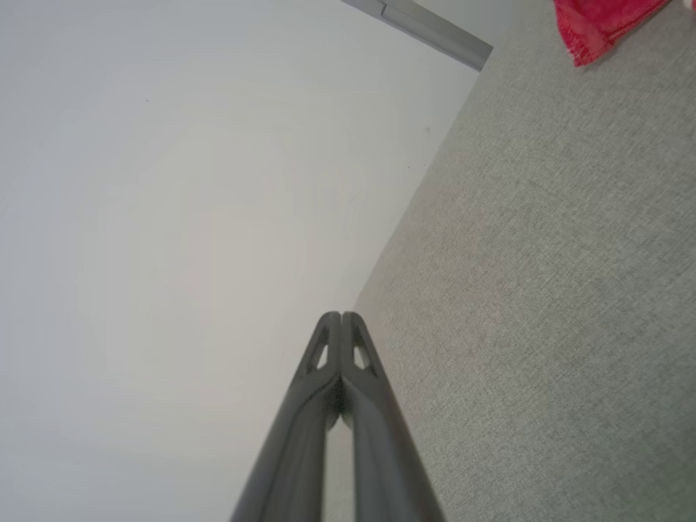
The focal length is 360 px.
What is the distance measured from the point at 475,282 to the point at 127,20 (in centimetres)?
51.9

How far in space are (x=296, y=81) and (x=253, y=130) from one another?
9.0cm

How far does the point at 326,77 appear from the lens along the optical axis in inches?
19.37

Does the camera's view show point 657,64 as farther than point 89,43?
No

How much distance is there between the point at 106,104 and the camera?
1.487ft

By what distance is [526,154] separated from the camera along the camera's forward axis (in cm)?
22.1

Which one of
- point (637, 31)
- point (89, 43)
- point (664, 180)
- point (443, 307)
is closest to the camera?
point (664, 180)

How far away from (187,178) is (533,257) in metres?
0.460

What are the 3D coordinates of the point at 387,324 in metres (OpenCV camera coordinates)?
(0.036, 0.059, 0.329)

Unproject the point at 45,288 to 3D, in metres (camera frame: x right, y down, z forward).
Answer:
(-0.450, 0.042, 0.505)

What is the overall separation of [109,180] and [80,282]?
16.2 cm

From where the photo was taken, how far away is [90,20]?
16.47 inches

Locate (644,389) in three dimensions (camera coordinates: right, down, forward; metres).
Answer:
(0.106, 0.046, 0.127)

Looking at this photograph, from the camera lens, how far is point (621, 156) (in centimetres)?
15.9

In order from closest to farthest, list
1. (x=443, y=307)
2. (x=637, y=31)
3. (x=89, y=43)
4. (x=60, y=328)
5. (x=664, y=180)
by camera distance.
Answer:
(x=664, y=180) < (x=637, y=31) < (x=443, y=307) < (x=89, y=43) < (x=60, y=328)

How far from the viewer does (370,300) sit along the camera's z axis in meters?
0.393

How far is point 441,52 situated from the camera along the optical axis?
49.8cm

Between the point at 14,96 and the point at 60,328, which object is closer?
the point at 14,96

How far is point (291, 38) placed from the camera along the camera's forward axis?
470 mm

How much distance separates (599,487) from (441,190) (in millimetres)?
234

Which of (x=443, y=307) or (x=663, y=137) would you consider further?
(x=443, y=307)

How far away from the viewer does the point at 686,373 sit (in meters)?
0.117

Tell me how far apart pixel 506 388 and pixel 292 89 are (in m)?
0.457
